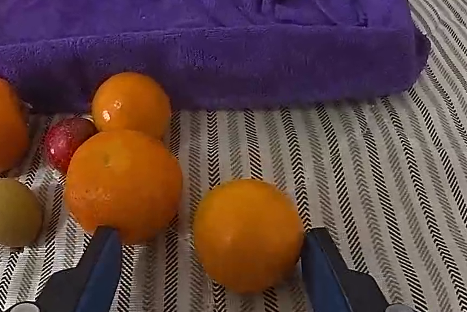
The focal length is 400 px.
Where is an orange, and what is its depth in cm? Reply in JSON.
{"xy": [123, 179], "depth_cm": 12.1}
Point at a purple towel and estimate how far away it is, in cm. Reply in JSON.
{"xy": [238, 0], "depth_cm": 21.8}
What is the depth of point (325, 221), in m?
0.135
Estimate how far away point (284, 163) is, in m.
0.153
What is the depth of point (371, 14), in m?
0.181
